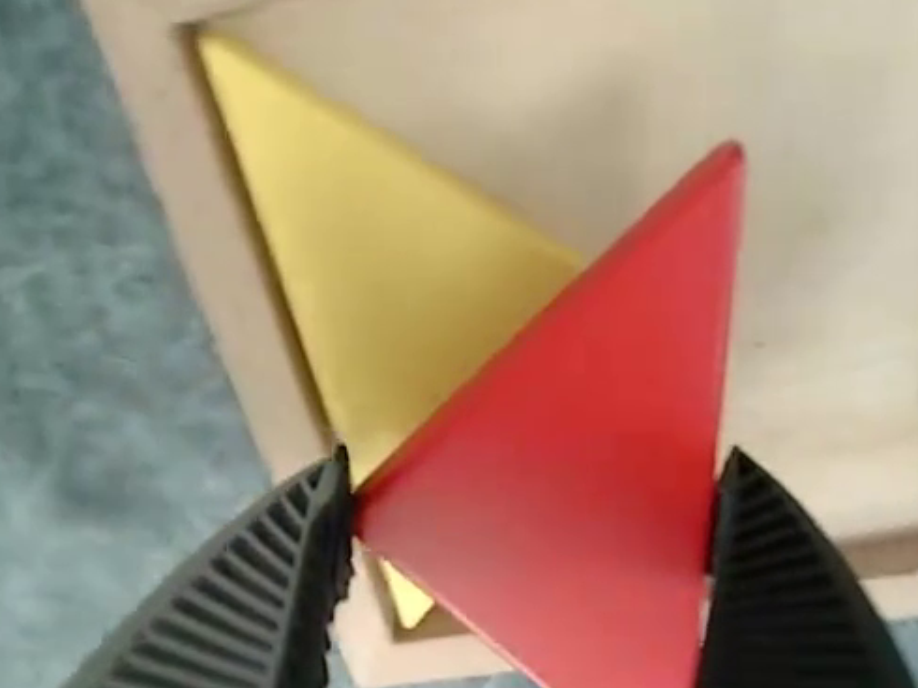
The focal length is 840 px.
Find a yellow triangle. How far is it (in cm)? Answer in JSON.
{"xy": [411, 276], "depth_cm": 11.6}
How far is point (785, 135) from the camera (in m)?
0.113
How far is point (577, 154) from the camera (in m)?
0.116
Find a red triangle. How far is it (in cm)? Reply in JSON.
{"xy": [547, 503], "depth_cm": 11.1}
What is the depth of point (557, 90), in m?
0.112
